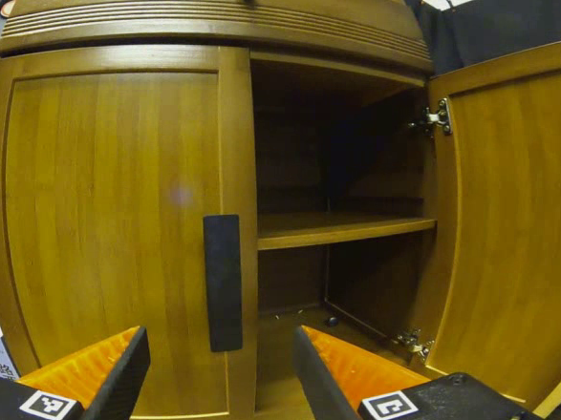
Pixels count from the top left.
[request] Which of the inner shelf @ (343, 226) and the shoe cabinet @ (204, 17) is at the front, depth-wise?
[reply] The shoe cabinet.
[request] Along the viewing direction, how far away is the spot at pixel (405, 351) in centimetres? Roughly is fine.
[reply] 43cm.
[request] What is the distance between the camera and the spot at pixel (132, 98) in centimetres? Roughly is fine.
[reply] 23cm.
